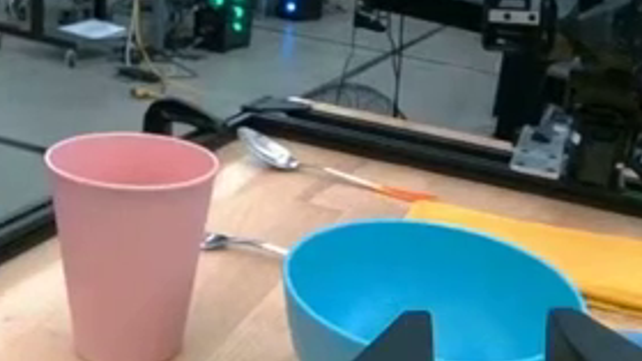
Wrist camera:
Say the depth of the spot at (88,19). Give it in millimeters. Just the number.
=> 5363
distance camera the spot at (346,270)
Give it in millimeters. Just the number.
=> 432
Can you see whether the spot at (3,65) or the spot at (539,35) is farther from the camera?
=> spot at (3,65)
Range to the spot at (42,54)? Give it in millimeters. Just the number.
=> 5175
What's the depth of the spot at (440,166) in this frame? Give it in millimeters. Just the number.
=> 793
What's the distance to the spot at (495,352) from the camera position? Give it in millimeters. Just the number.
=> 413
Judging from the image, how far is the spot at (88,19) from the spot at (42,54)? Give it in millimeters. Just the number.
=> 407
